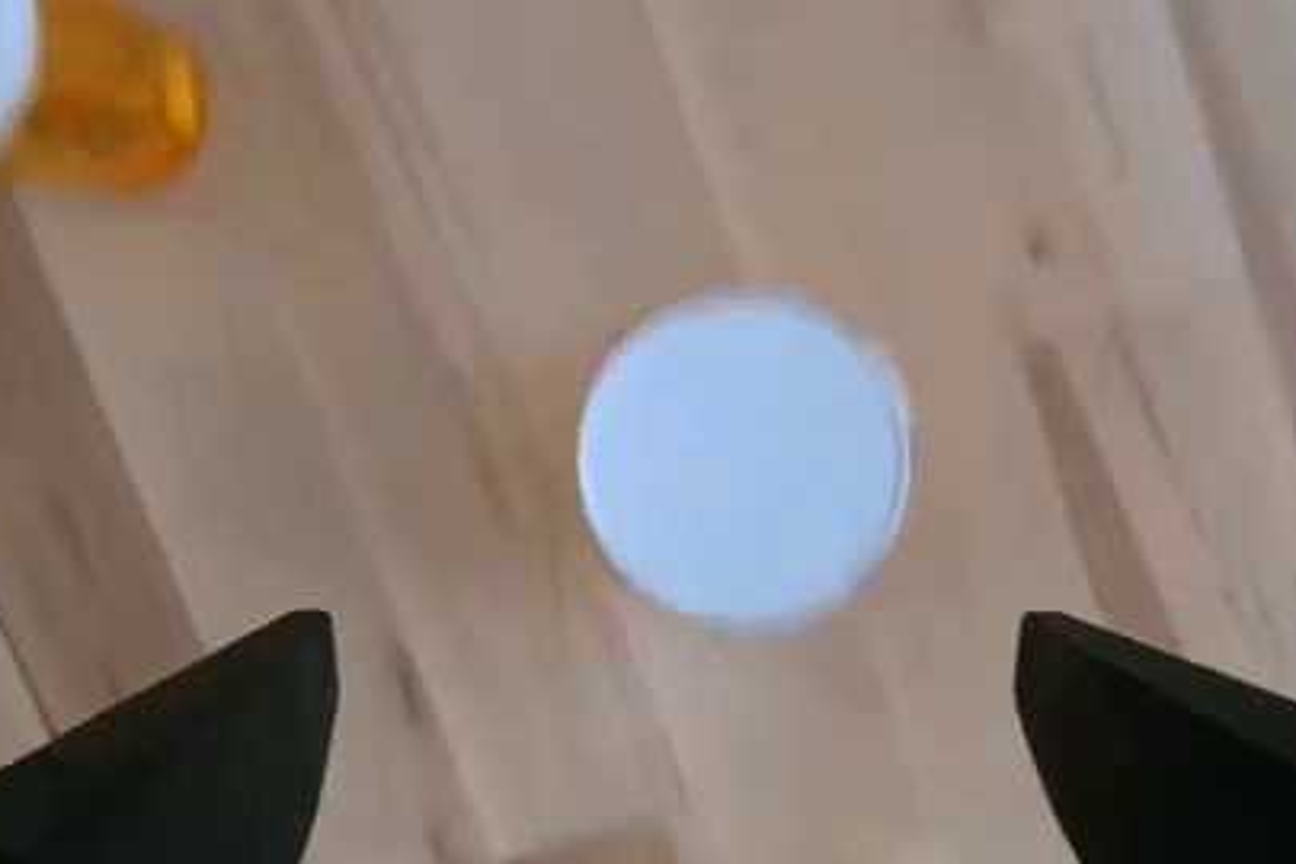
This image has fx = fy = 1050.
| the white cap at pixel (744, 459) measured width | 4.4 centimetres |
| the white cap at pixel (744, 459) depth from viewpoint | 13.9 centimetres |
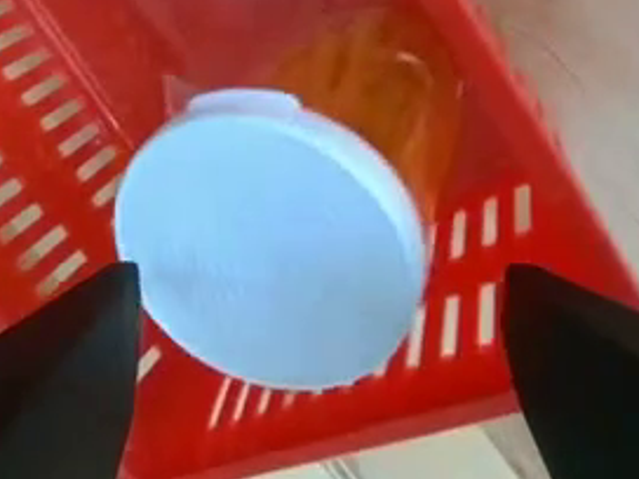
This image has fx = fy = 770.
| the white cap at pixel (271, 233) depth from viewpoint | 10.5 centimetres |
